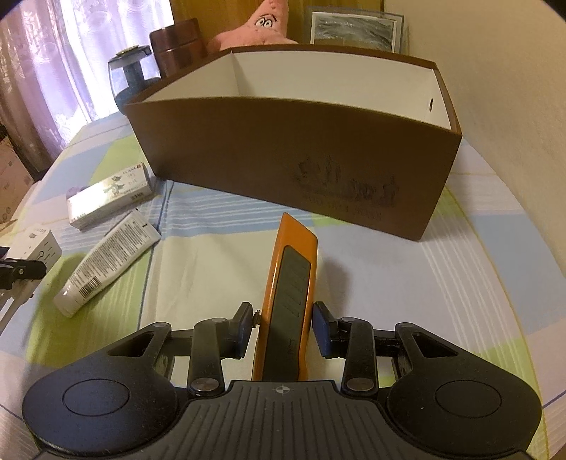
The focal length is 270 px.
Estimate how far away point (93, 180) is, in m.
0.363
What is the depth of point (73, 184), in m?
0.366
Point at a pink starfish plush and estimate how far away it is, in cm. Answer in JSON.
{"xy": [266, 27], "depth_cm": 40.6}
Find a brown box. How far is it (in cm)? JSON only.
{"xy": [352, 134], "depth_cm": 17.5}
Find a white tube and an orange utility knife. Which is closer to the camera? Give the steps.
White tube: pixel (132, 235), depth ≈ 25.4 cm
Orange utility knife: pixel (287, 300), depth ≈ 13.8 cm
Comparison: 13.8 < 25.4
Closer to the camera: orange utility knife
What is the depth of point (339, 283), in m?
0.216
